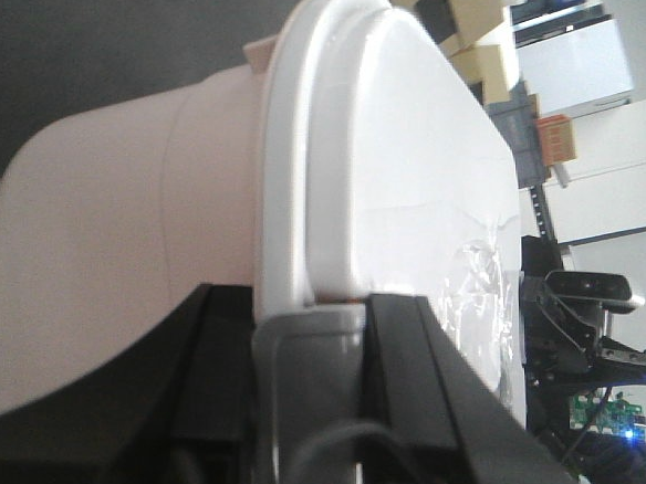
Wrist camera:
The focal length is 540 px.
Prompt: Give me the depth of pixel (396,186).
1) 3.1 inches
2) 5.1 inches
Response: 2) 5.1 inches

Prompt: Depth to pixel (391,228), please.
1) 4.9 inches
2) 1.1 inches
3) 2.4 inches
4) 0.5 inches
Response: 1) 4.9 inches

Prompt: Let me check the distance from pixel (321,12) to pixel (428,200).
1) 0.8 inches
2) 1.2 inches
3) 2.4 inches
4) 1.7 inches
Response: 3) 2.4 inches

Prompt: Can you see whether pixel (318,14) or pixel (23,177) is farther from the camera?
1) pixel (318,14)
2) pixel (23,177)
Response: 2) pixel (23,177)

Prompt: Is pixel (428,200) in front of pixel (321,12), as seen from the camera?
1) No
2) Yes
Response: 1) No

Prompt: Please report the distance between the lens and pixel (350,308).
1) 3.8 inches
2) 1.1 inches
3) 2.0 inches
Response: 1) 3.8 inches

Prompt: Say how far pixel (350,308) is from pixel (23,177).
1) 19.2 inches
2) 4.2 inches
3) 41.1 inches
4) 8.9 inches
Response: 2) 4.2 inches

